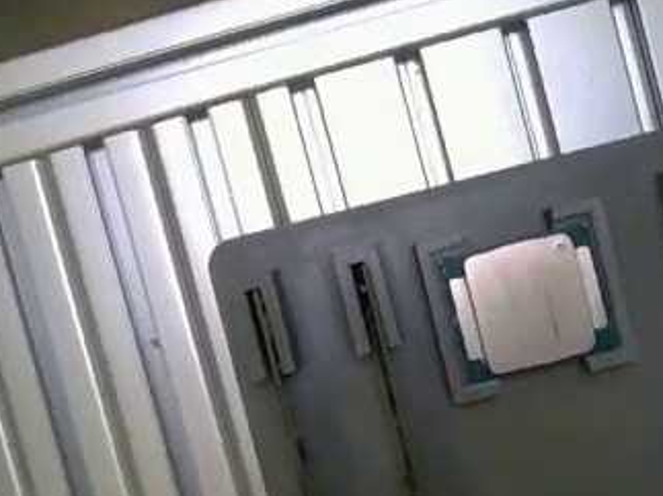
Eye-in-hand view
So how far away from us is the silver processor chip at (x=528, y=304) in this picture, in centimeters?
27.4
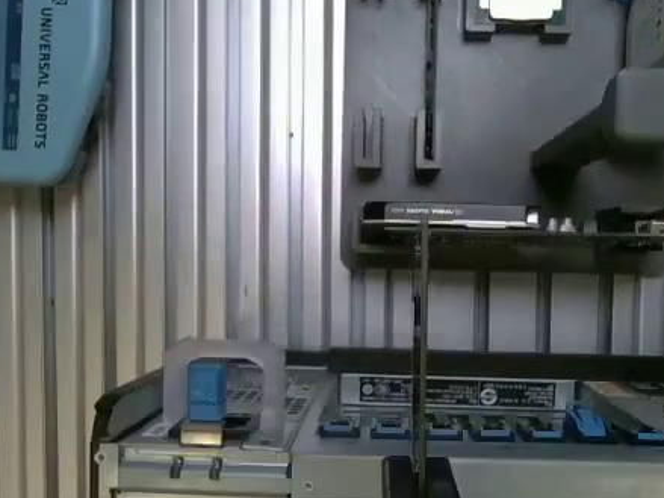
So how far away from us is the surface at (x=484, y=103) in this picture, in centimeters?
36.8
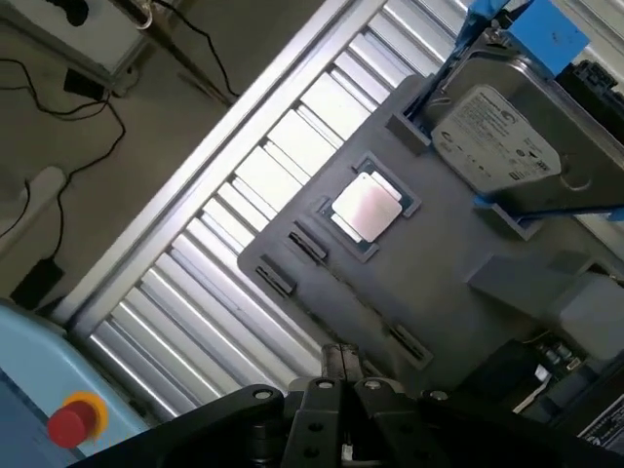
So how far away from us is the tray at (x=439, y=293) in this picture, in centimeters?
30.0
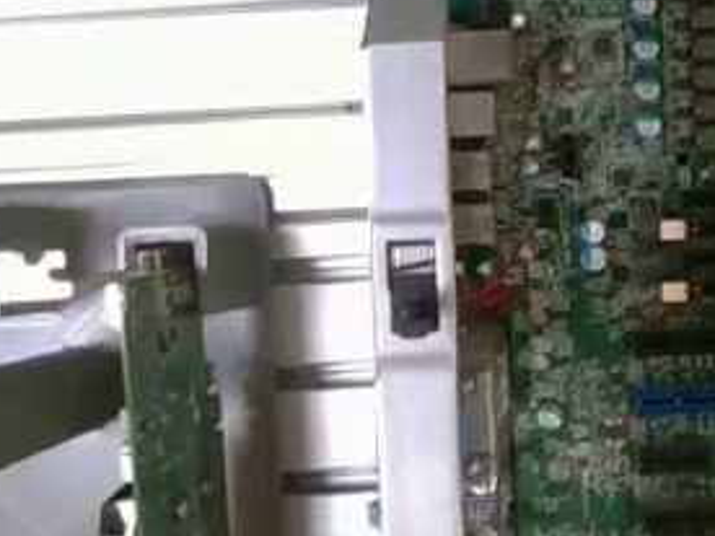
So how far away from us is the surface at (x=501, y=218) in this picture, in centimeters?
35.3
